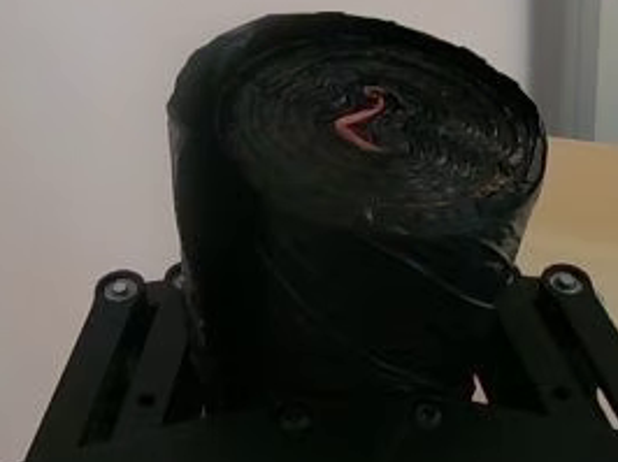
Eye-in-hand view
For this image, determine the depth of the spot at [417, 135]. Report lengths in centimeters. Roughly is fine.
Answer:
13 cm
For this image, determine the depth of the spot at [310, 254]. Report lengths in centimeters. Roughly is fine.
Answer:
12 cm
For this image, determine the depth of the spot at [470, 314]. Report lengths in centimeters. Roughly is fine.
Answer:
13 cm
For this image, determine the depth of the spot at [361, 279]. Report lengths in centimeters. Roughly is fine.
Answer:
12 cm
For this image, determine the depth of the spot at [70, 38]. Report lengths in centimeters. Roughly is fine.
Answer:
30 cm
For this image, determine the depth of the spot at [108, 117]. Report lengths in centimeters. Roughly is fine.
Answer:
33 cm
